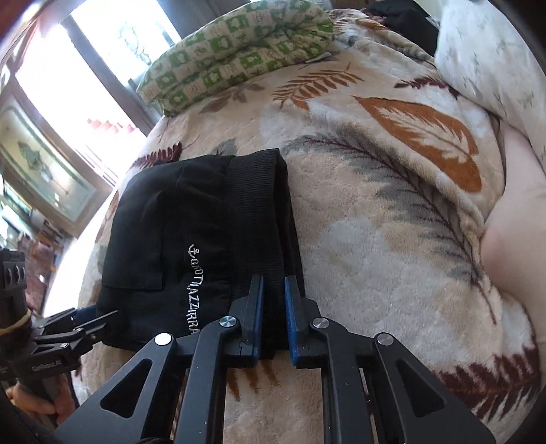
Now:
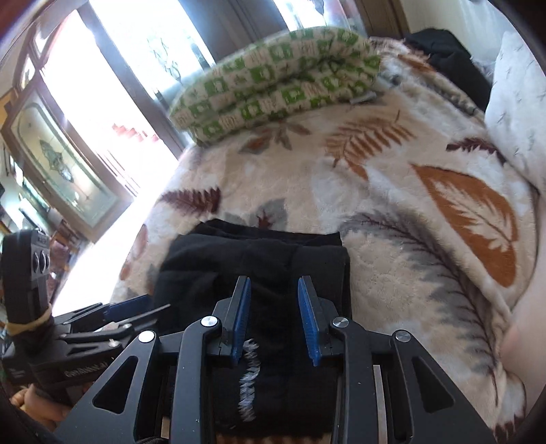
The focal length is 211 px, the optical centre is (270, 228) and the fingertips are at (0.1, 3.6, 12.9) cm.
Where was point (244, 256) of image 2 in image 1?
[184, 170]
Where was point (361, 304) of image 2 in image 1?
[302, 207]
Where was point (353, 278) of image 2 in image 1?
[294, 186]
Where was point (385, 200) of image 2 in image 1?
[324, 121]
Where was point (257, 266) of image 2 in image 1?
[195, 176]
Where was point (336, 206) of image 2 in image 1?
[281, 134]
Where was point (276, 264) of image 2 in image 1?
[212, 173]
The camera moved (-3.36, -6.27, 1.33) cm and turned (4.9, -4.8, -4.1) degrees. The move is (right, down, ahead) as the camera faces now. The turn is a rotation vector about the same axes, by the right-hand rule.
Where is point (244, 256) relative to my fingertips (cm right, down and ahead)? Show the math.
Same point in image 1: (184, 170)
Lens distortion: too large to triangulate
Estimated depth: about 15.9 cm
Right of the camera = (x - centre x) * depth / focal length = (244 - 270) * 15.9 / 211 = -2.0 cm
Down from the camera = (y - centre y) * depth / focal length = (256 - 228) * 15.9 / 211 = 2.1 cm
From the fingertips = (right, down, depth) - fingertips = (-2.0, 2.1, 15.9) - (0.1, 3.6, 12.9) = (-2.1, -1.5, 3.0) cm
Would the fingertips close on that exact spot? no
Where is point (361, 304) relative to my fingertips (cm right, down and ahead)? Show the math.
Same point in image 1: (302, 207)
Lens distortion: too large to triangulate
Estimated depth: about 15.2 cm
Right of the camera: about 7.4 cm
Down from the camera: about 6.1 cm
From the fingertips = (right, down, depth) - fingertips = (7.4, 6.1, 15.2) - (0.1, 3.6, 12.9) = (7.3, 2.5, 2.3) cm
Would the fingertips close on that exact spot? no
